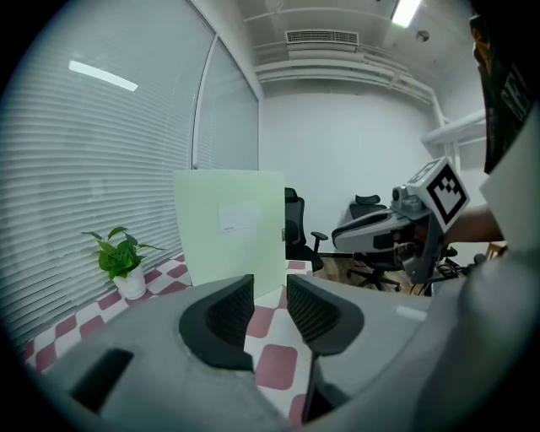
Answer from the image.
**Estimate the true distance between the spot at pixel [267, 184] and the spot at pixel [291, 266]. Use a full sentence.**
In the real scene, the spot at pixel [267, 184] and the spot at pixel [291, 266] are separated by 33.6 centimetres, point to point.

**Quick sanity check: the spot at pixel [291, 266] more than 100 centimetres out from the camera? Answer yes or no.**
no

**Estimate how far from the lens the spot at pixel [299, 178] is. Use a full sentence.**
The spot at pixel [299, 178] sits 180.0 centimetres from the camera.

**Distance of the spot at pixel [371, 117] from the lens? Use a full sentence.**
The spot at pixel [371, 117] sits 142.7 centimetres from the camera.

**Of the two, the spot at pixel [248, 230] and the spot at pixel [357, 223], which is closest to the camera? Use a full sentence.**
In this photo, of the spot at pixel [248, 230] and the spot at pixel [357, 223], the one closer to the camera is the spot at pixel [357, 223].

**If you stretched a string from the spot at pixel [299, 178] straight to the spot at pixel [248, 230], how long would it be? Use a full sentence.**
The spot at pixel [299, 178] and the spot at pixel [248, 230] are 169.3 centimetres apart.

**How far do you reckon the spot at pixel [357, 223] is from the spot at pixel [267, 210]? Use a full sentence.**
The estimated distance from the spot at pixel [267, 210] to the spot at pixel [357, 223] is 18.4 centimetres.

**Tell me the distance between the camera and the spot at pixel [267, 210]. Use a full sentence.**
The spot at pixel [267, 210] lies at roughly 29.1 centimetres from the camera.

